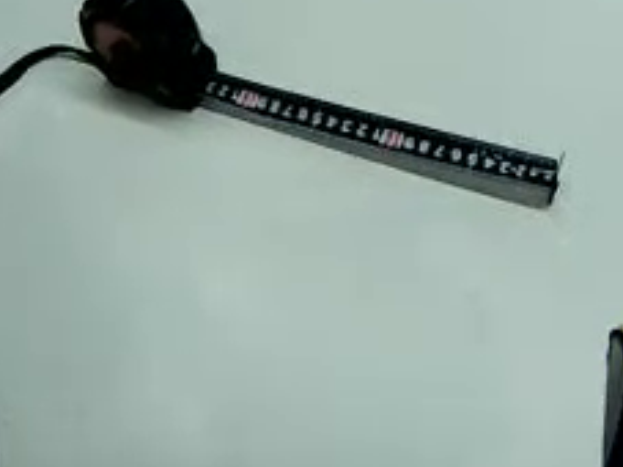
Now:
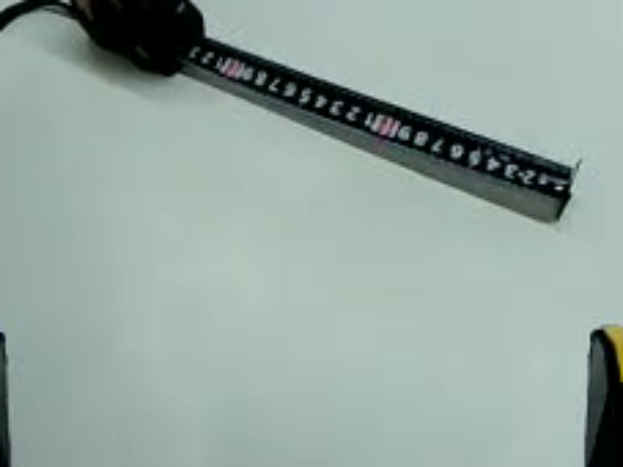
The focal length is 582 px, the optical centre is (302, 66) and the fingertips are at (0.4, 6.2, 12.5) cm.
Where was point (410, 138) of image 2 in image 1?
[414, 147]
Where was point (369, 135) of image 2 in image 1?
[377, 148]
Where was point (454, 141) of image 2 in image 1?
[453, 146]
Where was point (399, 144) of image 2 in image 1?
[405, 153]
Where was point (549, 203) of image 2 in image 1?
[540, 192]
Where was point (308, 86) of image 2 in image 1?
[319, 109]
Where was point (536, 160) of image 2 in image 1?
[526, 156]
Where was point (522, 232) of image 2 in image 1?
[517, 222]
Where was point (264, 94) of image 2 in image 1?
[279, 120]
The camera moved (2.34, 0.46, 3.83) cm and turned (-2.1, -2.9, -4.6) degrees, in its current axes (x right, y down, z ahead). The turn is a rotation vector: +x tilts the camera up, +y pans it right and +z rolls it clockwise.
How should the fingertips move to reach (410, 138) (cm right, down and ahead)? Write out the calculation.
Same point in image 1: (414, 147)
Lens distortion: small
With the camera's turn undone = (414, 147) rotated by (2.1, 2.9, 4.6) degrees = (438, 136)
Disparity in x = 438 - 410 = 28 px
Pixels from centre = 438 - 302 = 136 px
Depth = (focal length * move right - pixels from centre * move ahead) / disparity = (582 * 2.34 - 136 * 3.83) / 28 = (1361.88 - 520.88) / 28 = 841 / 28 = 30.0 cm
Right of the camera: about 5.7 cm
Down from the camera: about 3.8 cm
From the fingertips = (right, down, depth) - fingertips = (5.7, 3.8, 30.0) - (0.4, 6.2, 12.5) = (5.3, -2.4, 17.5) cm
Between the fingers? no
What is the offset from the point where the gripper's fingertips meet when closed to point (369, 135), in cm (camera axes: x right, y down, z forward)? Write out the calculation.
Same point in image 1: (377, 148)
Lens distortion: small
With the camera's turn undone = (377, 148) rotated by (2.1, 2.9, 4.6) degrees = (401, 134)
Disparity in x = 401 - 369 = 32 px
Pixels from centre = 401 - 302 = 99 px
Depth = (focal length * move right - pixels from centre * move ahead) / disparity = (582 * 2.34 - 99 * 3.83) / 32 = (1361.88 - 379.17) / 32 = 982.71 / 32 = 30.7 cm
Right of the camera = (x - centre x) * depth / focal length = (369 - 302) * 30.7 / 582 = 3.5 cm
Down from the camera = (y - centre y) * depth / focal length = (135 - 66) * 30.7 / 582 = 3.6 cm
From the fingertips = (right, down, depth) - fingertips = (3.5, 3.6, 30.7) - (0.4, 6.2, 12.5) = (3.1, -2.6, 18.2) cm
Between the fingers? no
